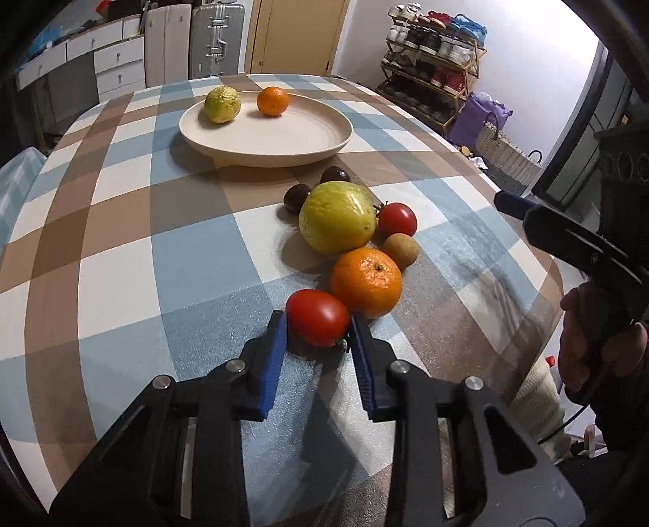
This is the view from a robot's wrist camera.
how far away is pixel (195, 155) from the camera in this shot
It's about 9.9 inches away.
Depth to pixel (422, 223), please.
About 9.9 inches.
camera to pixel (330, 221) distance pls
Roughly 6.3 inches.
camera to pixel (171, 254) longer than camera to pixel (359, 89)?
no
